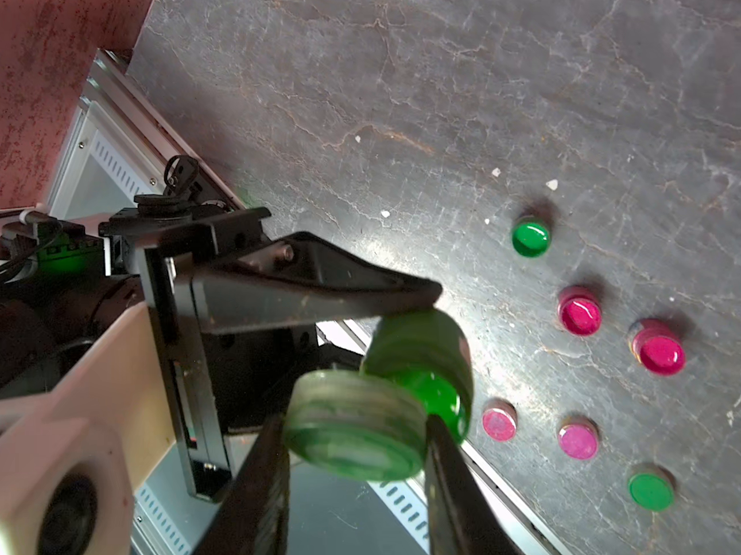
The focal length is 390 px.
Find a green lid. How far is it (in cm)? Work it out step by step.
Location: (355, 423)
Endpoints: (287, 409), (425, 443)
Apparent size = sqrt((425 - 287)^2 + (443 - 409)^2) = 142 px
True size ≈ 3.1 cm
Depth = focal length * true size / apparent size = 390 * 3.1 / 142 = 8.5 cm
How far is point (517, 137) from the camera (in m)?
0.349
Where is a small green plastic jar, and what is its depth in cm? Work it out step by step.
Location: (416, 354)
Endpoints: (378, 326), (472, 393)
Apparent size = sqrt((472 - 378)^2 + (393 - 326)^2) = 115 px
True size ≈ 3.3 cm
Depth = focal length * true size / apparent size = 390 * 3.3 / 115 = 11.2 cm
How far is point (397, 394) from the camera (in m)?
0.085
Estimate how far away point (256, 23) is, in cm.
44.4
